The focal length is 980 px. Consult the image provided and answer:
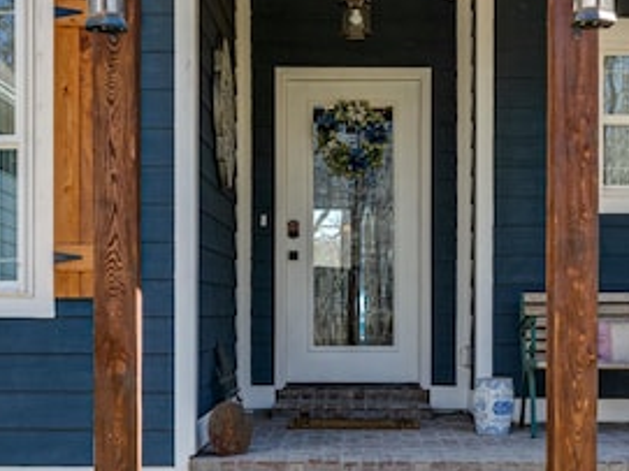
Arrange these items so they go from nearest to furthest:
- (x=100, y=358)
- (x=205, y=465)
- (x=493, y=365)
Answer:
(x=100, y=358), (x=205, y=465), (x=493, y=365)

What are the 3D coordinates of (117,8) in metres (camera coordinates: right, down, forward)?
(-0.60, -0.69, 3.03)

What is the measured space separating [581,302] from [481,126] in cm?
266

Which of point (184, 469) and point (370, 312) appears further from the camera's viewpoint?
point (370, 312)

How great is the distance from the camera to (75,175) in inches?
168

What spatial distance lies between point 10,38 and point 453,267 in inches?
112

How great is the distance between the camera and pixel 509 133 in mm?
5453

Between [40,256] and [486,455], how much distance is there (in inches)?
84.7

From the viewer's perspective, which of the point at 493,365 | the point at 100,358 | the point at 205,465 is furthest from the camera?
the point at 493,365

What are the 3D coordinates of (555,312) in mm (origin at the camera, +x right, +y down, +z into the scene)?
(743, 236, 2969)

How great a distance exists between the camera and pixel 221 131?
4.99 m

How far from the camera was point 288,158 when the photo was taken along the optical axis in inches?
237

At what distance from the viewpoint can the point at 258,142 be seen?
5985 millimetres

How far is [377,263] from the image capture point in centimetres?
602

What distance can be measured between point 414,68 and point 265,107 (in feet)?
3.07

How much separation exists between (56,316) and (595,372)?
243 cm

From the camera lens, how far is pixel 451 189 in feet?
19.2

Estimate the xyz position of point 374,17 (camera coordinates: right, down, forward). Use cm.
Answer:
(37, -132, 595)

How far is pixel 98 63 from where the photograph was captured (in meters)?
3.08

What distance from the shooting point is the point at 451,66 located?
5924 millimetres

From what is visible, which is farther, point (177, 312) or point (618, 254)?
point (618, 254)

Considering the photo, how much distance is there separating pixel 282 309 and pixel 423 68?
66.9 inches

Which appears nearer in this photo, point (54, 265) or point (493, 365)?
point (54, 265)
